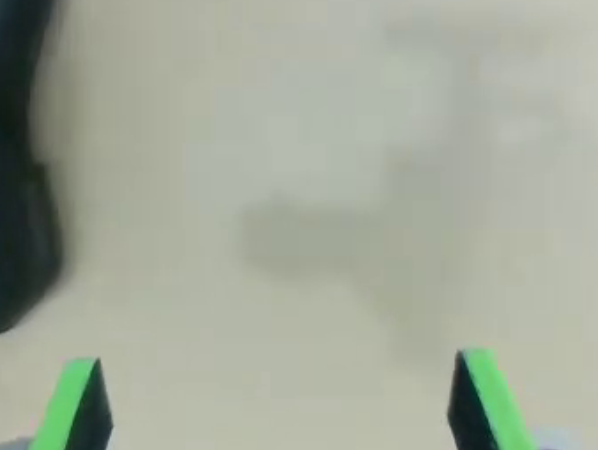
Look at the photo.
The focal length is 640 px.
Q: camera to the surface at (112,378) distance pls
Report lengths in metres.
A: 0.354 m
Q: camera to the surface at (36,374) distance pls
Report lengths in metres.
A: 0.358 m
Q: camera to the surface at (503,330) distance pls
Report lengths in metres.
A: 0.330 m
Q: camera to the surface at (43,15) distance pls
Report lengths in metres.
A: 0.299 m
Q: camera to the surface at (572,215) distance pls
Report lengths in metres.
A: 0.315 m
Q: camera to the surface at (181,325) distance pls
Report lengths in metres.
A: 0.343 m
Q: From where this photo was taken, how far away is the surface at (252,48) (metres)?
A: 0.311 m
